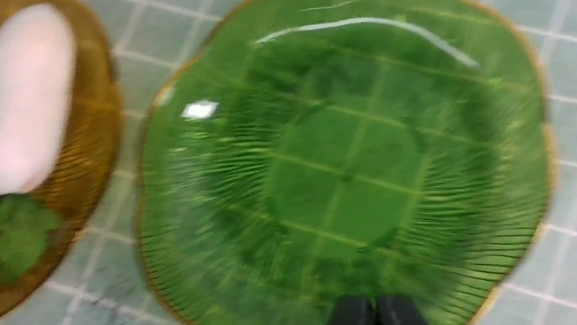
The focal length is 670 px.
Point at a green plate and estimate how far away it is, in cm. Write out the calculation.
Position in the image: (348, 168)
Opposite edges: (139, 217), (546, 117)
Size in pixels = √((546 - 139)² + (217 - 117)²) = 419 px
Physical size ≈ 24.3 cm
Depth = focal length × physical size / size in pixels = 670 × 24.3 / 419 = 38.9 cm
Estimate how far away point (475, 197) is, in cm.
39.9
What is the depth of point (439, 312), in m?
0.372
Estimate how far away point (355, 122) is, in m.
0.425
